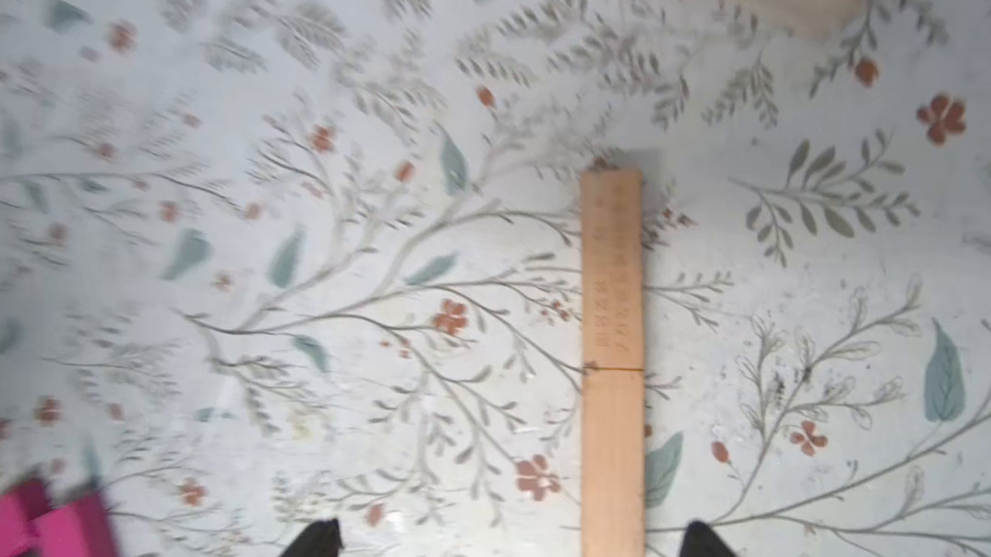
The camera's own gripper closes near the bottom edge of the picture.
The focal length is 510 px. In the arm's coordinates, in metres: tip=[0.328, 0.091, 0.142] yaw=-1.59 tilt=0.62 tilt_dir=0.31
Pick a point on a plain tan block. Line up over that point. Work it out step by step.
Plain tan block: at (612, 430)
Where the gripper would land: (578, 434)
Error right in the picture ≈ 0.014 m
Error up in the picture ≈ 0.002 m
Picture right, in the arm's axes = (cos(yaw), sin(yaw)) = (cos(-1.59), sin(-1.59)) = (-0.019, -1.000)
Picture up, in the arm's axes = (-sin(yaw), cos(yaw)) = (1.000, -0.019)
Move = error right × picture right + error up × picture up = 0.014 × (-0.019, -1.000) + 0.002 × (1.000, -0.019) = (0.002, -0.014) m
Target = tip + move = (0.328, 0.091) + (0.002, -0.014) = (0.330, 0.077) m
Length of the move = √(0.002² + (-0.014)²) = 0.014 m
Lined up before moving (within 0.02 m)? 0.014 < 0.02, so yes
